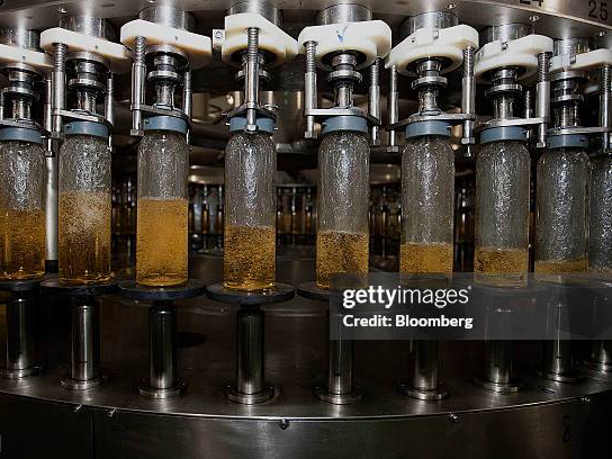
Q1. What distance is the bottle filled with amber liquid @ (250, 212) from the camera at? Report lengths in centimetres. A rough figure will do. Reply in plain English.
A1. That's 79 cm.

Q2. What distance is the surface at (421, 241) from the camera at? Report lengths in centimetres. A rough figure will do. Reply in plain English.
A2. The depth is 81 cm.

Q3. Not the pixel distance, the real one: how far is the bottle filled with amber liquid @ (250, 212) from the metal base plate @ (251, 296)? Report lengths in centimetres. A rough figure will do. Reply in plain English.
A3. 12 cm

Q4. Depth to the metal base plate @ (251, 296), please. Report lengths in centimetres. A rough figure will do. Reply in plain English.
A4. The camera is 73 cm from the metal base plate @ (251, 296).

